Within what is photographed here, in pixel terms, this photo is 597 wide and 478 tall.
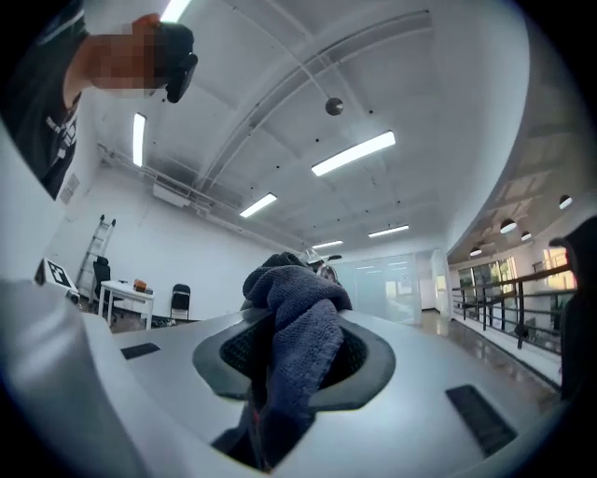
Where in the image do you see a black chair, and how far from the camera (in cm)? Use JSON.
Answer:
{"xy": [180, 302], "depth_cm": 274.3}

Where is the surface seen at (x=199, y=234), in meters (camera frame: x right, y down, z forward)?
(-2.743, -0.064, 3.529)

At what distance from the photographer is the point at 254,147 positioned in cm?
252.1

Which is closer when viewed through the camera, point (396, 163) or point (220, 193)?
point (396, 163)

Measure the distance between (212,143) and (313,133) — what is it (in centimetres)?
193.6

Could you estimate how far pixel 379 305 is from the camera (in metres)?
4.164

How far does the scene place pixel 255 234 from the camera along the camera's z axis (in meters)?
4.400

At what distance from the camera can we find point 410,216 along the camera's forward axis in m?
4.158

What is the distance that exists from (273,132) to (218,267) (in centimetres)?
370.0

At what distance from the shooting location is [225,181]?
11.201ft

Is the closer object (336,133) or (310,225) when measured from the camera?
(336,133)

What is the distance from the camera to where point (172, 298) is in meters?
2.645

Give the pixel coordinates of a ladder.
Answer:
(100,242)

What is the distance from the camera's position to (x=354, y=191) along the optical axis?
363.9cm

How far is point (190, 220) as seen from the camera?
340.4cm

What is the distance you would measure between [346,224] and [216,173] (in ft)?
14.760

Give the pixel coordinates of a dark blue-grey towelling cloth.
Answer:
(301, 300)

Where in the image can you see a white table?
(126, 291)

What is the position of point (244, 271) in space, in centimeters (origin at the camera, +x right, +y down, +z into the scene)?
(-165.9, 110.4, 434.0)

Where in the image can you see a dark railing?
[518,317]

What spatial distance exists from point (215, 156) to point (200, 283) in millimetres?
3166

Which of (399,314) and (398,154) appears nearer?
(398,154)
